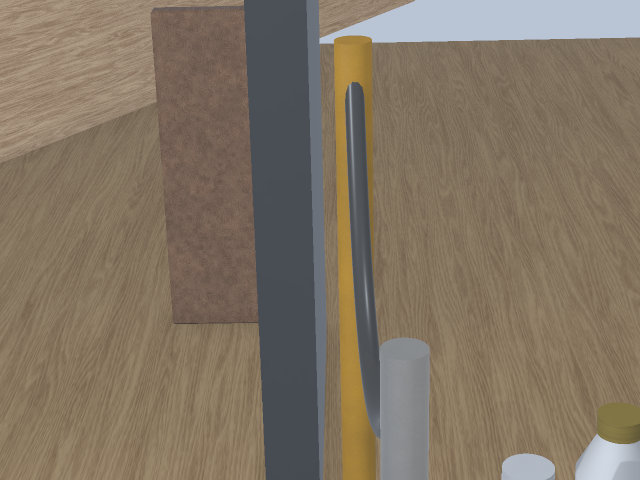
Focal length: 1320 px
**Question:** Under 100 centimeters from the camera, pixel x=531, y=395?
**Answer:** nope

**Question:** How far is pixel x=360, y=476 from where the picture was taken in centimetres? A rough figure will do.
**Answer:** 73

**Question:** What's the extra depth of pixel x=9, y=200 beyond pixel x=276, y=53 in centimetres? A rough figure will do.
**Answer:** 179

